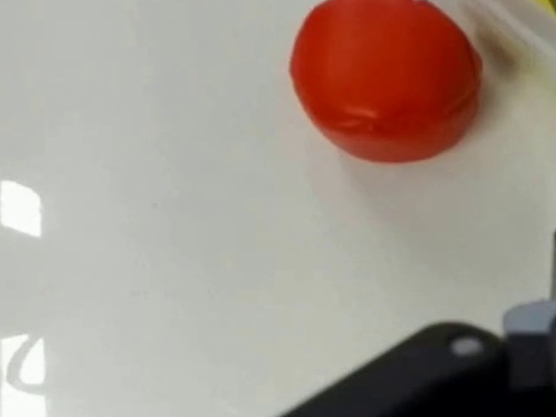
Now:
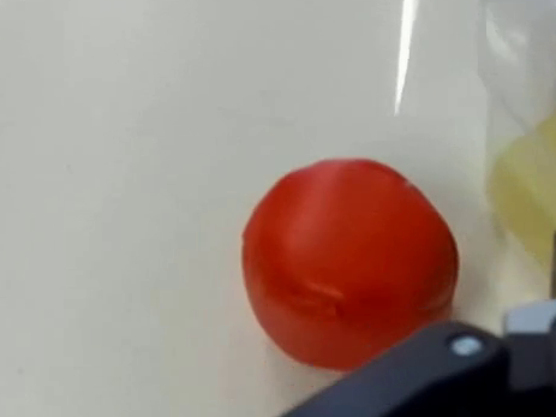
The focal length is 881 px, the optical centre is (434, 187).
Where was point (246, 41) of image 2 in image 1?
out of view
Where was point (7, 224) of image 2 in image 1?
[106, 87]
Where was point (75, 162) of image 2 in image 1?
[142, 20]
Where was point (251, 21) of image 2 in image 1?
out of view
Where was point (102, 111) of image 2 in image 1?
out of view
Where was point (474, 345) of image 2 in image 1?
on the gripper
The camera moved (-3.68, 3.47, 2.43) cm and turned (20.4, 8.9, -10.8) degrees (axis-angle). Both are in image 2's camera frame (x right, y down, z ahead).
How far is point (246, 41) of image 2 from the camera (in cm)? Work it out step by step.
In image 1: out of view, so can't triangulate
Depth by eye ~ 30.3 cm
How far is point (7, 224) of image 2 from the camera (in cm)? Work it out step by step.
In image 1: (106, 87)
Lens distortion: small
Corrected for the turn = (106, 87) rotated by (-20.4, -8.9, 10.8) degrees = (-69, 328)
Disparity in y = 328 - 224 = 104 px
Pixels from centre = 328 - 187 = 141 px
Depth = (focal length * move down - pixels from centre * move ahead) / disparity = (881 * 3.47 - 141 * 2.43) / 104 = (3057.07 - 342.63) / 104 = 2714.44 / 104 = 26.1 cm
